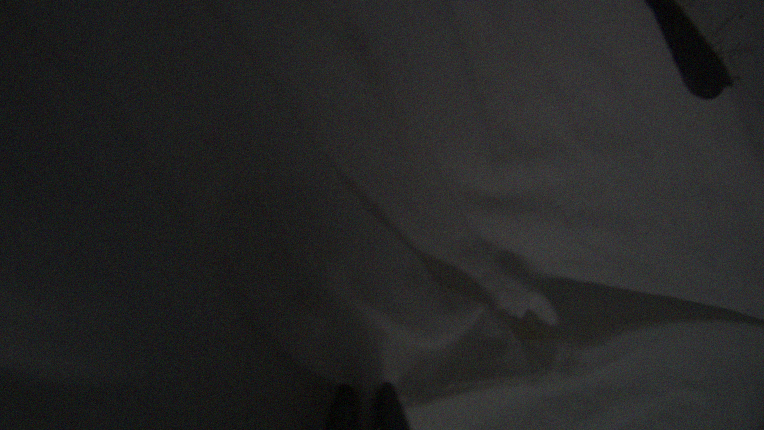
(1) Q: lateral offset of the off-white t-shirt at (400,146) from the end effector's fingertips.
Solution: 1.2 cm to the right
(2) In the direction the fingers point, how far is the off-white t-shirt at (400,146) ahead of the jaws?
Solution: about 3.6 cm
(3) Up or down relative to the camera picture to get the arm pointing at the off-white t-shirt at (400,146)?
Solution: up
